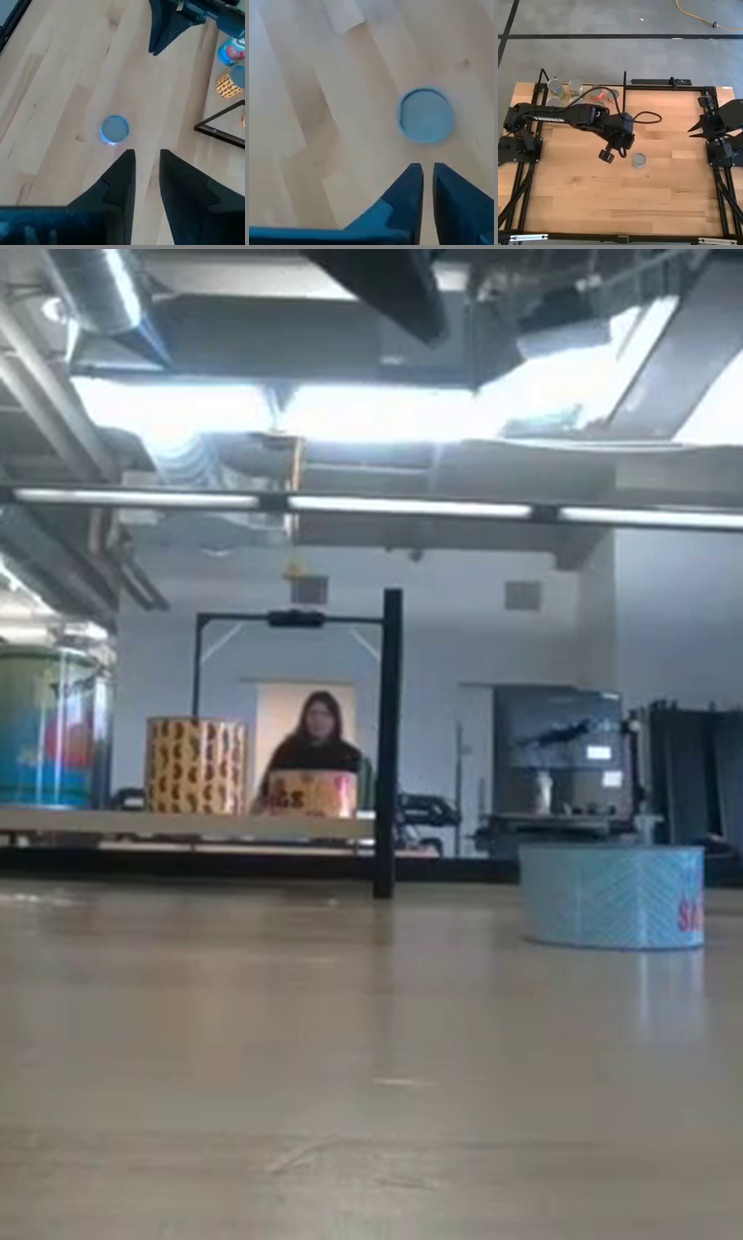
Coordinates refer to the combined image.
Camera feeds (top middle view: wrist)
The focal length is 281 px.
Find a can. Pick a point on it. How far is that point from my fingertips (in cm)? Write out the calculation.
Where the fingertips would meet: at (425, 175), depth ≈ 11.0 cm
Can: at (425, 115), depth ≈ 34.3 cm
Forward = object depth − fingertip depth = 34.3 − 11.0 = 23.3 cm
Right of the fingertips ≈ 2.1 cm
Down from the fingertips ≈ -3.1 cm
Straight-line distance = √(forward² + right² + down²) = √(23.3² + 2.1² + (-3.1)²) = 23.6 cm
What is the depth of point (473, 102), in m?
0.335
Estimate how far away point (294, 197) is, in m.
0.366
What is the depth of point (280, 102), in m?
0.393
